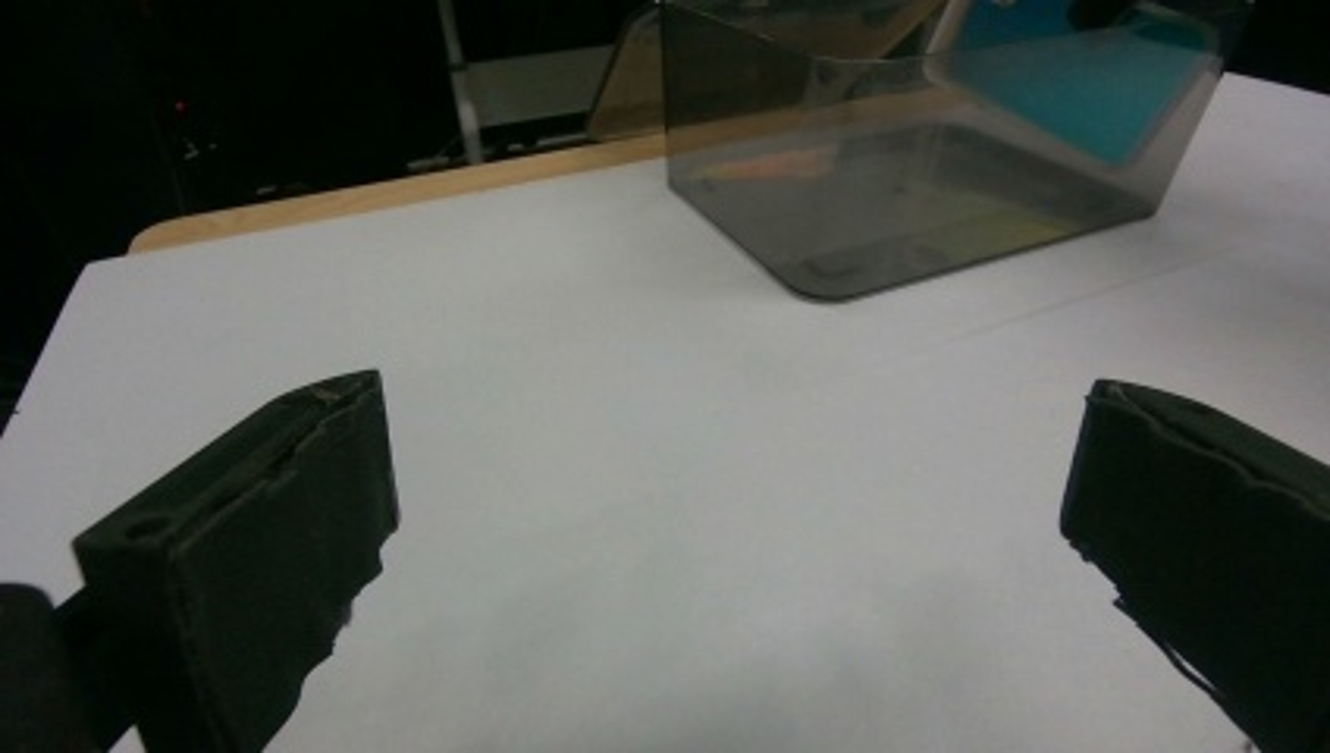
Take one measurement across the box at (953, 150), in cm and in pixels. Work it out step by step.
Real span ~ 25.7 cm
Opposite edges: (666, 150), (1184, 150)
Span in the image = 1184 - 666 = 518 px
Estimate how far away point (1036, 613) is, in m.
0.18
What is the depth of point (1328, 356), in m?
0.26
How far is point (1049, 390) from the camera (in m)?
0.25
